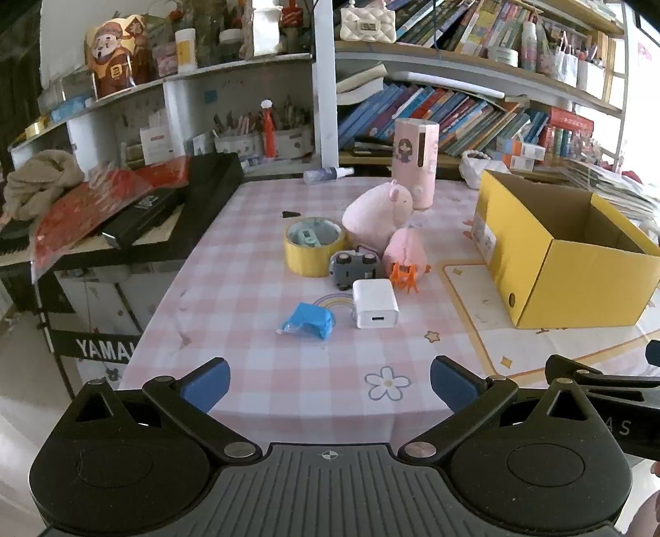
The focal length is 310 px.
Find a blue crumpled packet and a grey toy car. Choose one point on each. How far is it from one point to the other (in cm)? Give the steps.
Blue crumpled packet: at (307, 321), depth ≈ 30.3 cm
Grey toy car: at (356, 265), depth ≈ 35.8 cm
Difference across the image ≈ 7.8 cm
Depth difference = 35.8 - 30.3 = 5.5 cm
Total distance = √(difference across the image² + depth difference²) = √(7.8² + 5.5²) = 9.5 cm
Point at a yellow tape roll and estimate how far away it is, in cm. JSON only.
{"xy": [314, 246], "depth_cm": 39.9}
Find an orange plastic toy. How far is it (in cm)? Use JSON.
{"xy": [403, 276], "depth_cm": 34.8}
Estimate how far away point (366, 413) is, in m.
0.24
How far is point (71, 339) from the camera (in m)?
0.82
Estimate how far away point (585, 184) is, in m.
0.56
